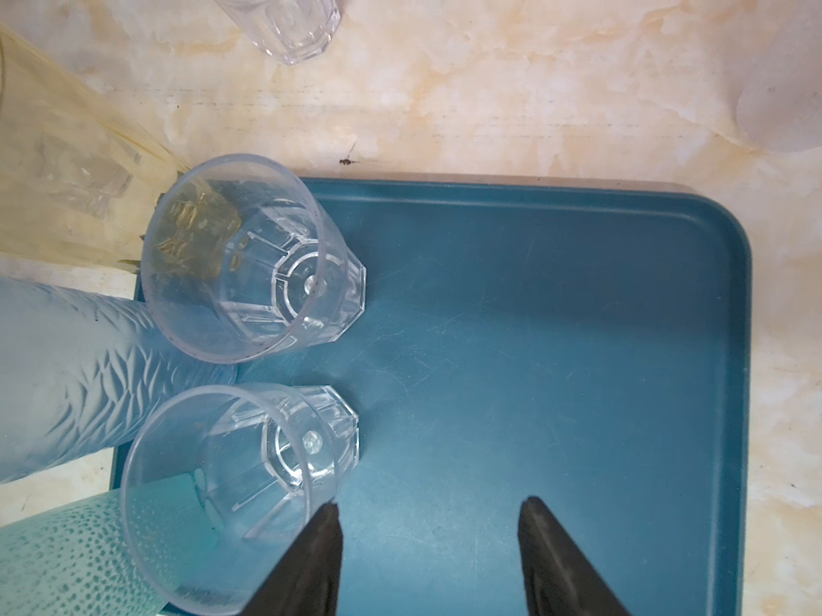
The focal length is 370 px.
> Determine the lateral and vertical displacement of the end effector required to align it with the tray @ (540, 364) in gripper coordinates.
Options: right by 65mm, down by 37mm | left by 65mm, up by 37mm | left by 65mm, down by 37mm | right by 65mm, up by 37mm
right by 65mm, down by 37mm
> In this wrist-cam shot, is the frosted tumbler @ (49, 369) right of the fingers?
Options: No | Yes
No
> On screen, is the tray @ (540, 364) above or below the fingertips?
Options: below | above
above
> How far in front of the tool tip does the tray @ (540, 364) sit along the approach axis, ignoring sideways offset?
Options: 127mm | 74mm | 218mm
127mm
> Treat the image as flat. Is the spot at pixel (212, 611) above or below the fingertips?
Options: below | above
below
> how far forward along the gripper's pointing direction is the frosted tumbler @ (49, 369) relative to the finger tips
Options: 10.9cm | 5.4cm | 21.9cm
5.4cm
